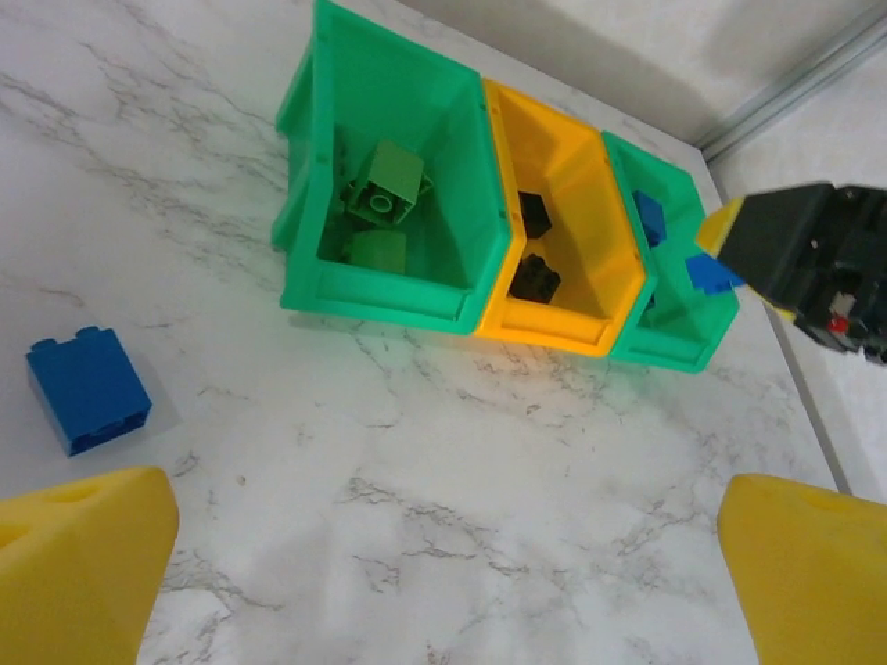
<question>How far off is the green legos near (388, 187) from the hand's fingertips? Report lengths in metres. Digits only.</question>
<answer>0.247</answer>
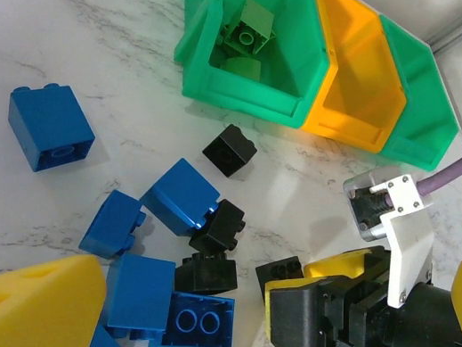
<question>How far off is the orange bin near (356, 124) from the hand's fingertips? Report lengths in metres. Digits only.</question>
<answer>0.299</answer>
